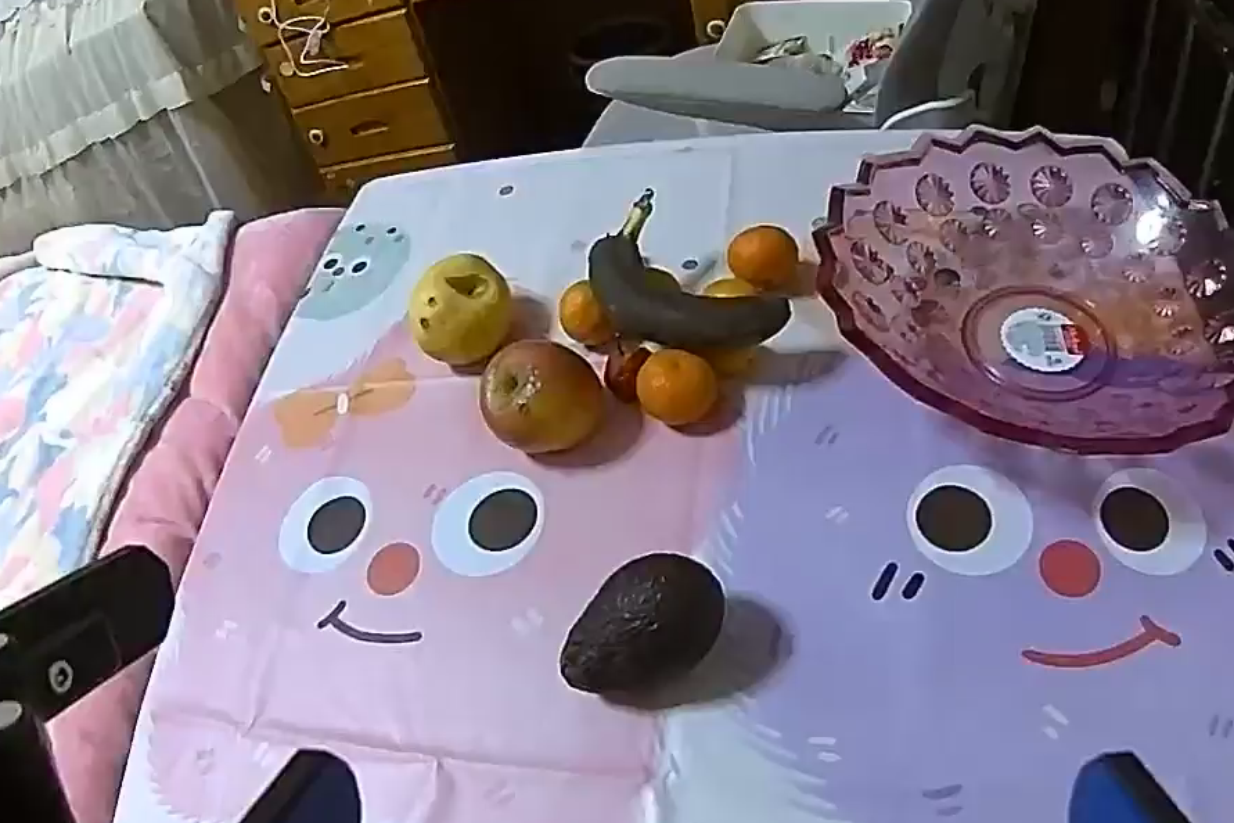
**Question:** Does the red apple have a width smaller than 0.09 m? Write 1 for yes and 0 for no.
**Answer:** 1

**Question:** Is the dark avocado too wide for the fingers, given they open to 0.03 m? Write 1 for yes and 0 for no.
**Answer:** 1

**Question:** vertically in the picture, does the yellow pear-like fruit at (460, 305) go down or up to reach the dark avocado?
**Answer:** down

**Question:** Relative to where the blackened banana is in the frame, is the dark avocado up or down?
**Answer:** down

**Question:** In comparison with the blackened banana, is the yellow pear-like fruit at (460, 305) positioned left or right in the photo?
**Answer:** left

**Question:** With respect to the blackened banana at (686, 305), what is the relative position of the red apple at (543, 395) along the camera's left/right, up/down and forward/back axes? I need it in m. Roughly is fine. Count right and up and forward as positive.
**Answer:** (-0.08, -0.05, -0.01)

